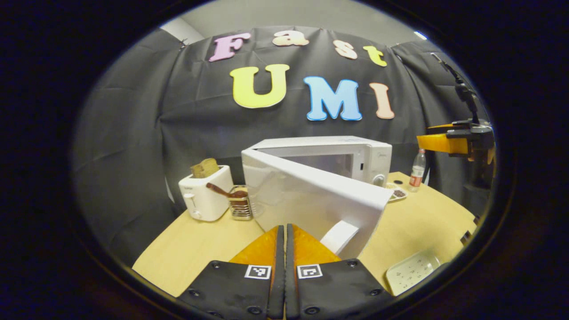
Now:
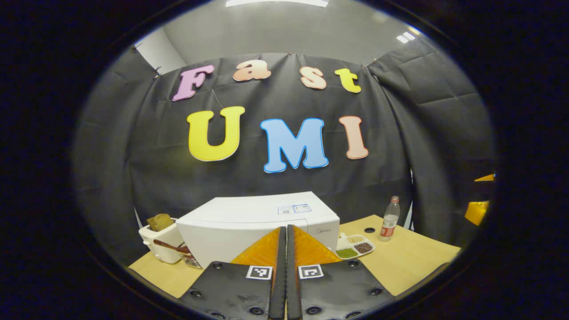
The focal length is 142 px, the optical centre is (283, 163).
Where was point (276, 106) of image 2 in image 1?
[316, 68]
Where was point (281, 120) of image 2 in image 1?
[321, 78]
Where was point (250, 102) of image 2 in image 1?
[291, 62]
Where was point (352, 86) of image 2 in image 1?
[379, 61]
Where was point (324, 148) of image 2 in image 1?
[358, 105]
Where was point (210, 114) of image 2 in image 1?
[255, 69]
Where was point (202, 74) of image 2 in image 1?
[238, 39]
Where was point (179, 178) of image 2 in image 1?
[221, 127]
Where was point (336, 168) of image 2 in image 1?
[367, 125]
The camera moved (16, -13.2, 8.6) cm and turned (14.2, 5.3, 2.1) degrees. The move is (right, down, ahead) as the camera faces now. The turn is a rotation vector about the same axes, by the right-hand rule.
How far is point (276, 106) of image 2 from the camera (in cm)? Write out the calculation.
Match in image 1: (316, 68)
Lens distortion: too large to triangulate
Depth by eye ≈ 77.6 cm
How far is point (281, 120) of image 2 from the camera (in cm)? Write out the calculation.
Match in image 1: (321, 78)
Lens distortion: too large to triangulate
Depth by eye ≈ 76.6 cm
